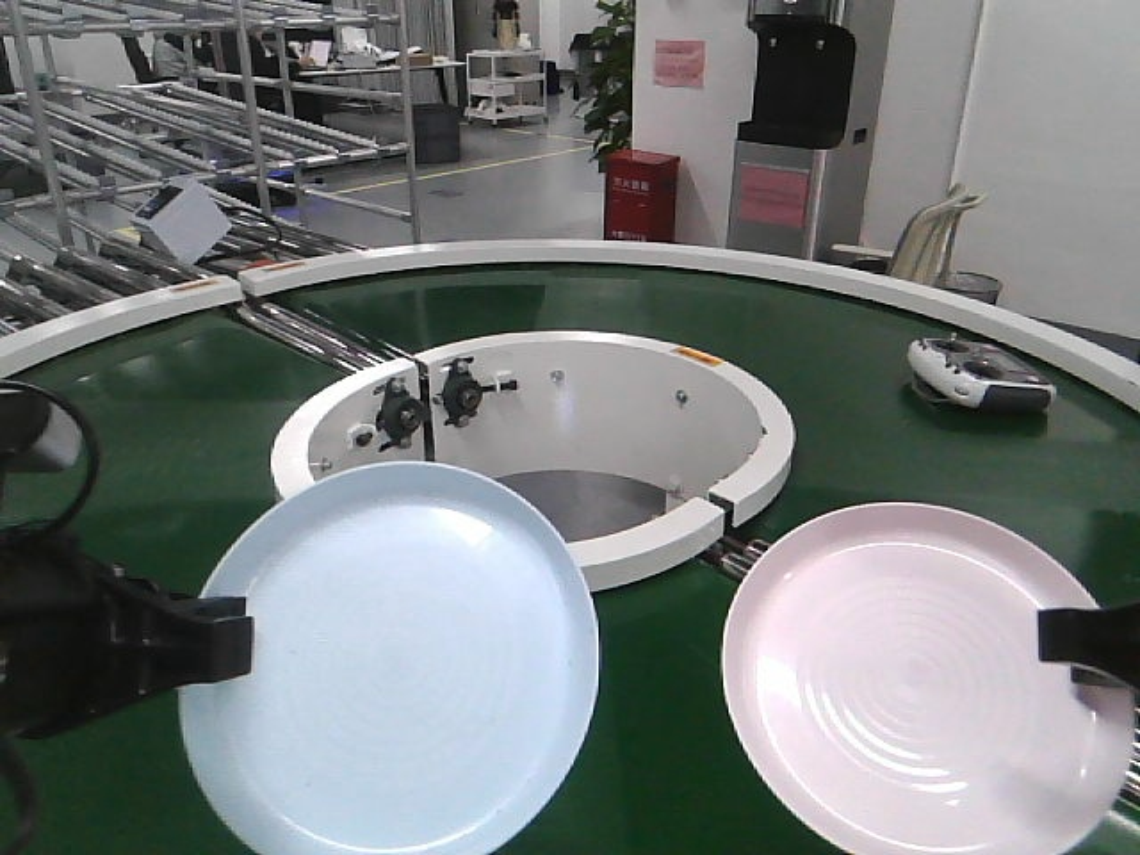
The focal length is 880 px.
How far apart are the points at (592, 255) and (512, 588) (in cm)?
146.6
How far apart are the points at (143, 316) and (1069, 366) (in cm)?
147.1
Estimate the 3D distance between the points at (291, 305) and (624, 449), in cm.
70.4
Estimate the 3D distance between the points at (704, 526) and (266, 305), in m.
1.114
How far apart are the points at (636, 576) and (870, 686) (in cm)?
40.3
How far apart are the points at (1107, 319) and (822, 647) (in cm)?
334.0
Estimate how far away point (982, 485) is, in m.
1.027
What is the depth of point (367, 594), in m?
0.424
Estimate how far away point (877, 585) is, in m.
0.479
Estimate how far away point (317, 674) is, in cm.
40.7
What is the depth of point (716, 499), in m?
0.926
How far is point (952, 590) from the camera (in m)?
0.468
